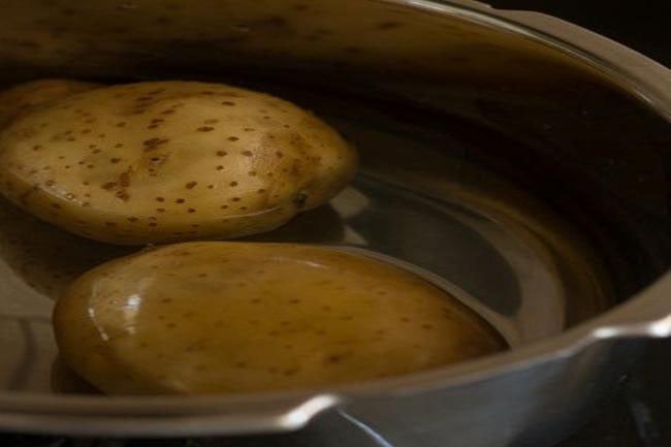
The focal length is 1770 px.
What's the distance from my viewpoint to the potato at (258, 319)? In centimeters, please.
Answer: About 38.7 centimeters.
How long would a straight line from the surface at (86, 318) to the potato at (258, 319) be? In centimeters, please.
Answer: About 4.2 centimeters.
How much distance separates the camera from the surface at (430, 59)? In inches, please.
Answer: About 19.8 inches.
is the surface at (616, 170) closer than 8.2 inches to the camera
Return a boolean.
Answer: False
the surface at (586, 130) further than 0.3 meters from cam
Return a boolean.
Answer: True
